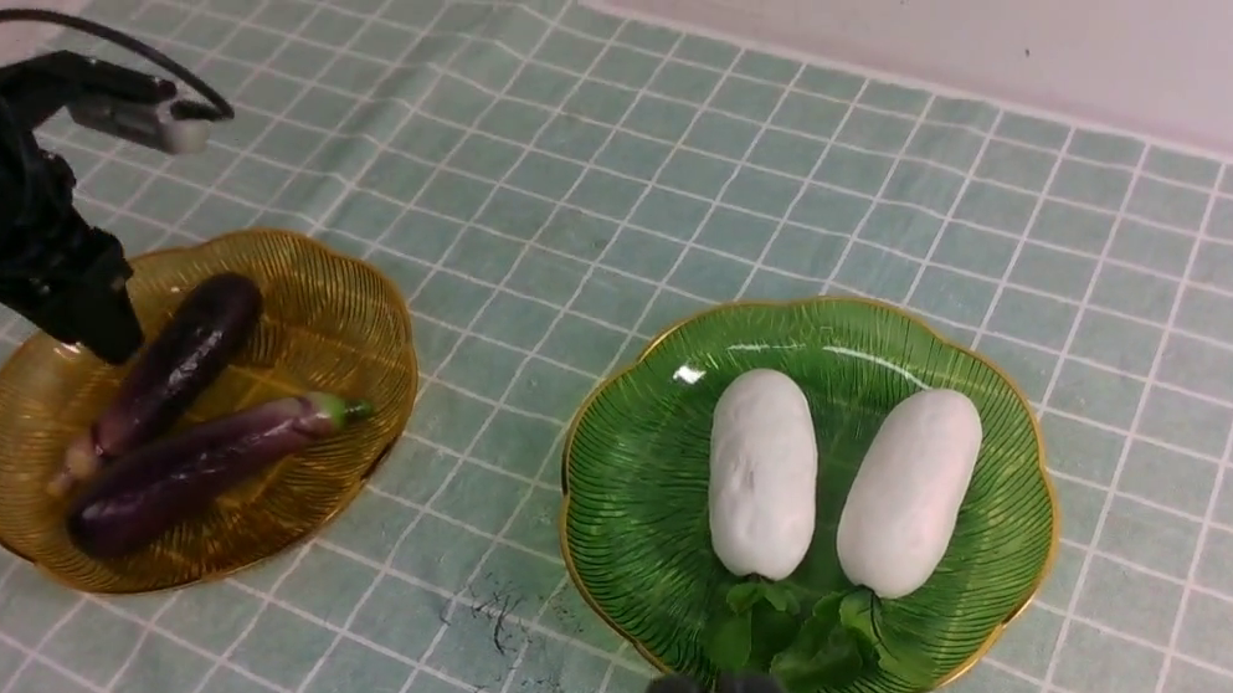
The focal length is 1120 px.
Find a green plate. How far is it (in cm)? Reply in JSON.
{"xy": [853, 647], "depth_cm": 52.4}
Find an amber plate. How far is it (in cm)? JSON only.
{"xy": [329, 343], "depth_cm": 69.3}
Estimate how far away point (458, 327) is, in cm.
70.0
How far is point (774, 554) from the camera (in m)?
0.55
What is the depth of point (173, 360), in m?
0.66
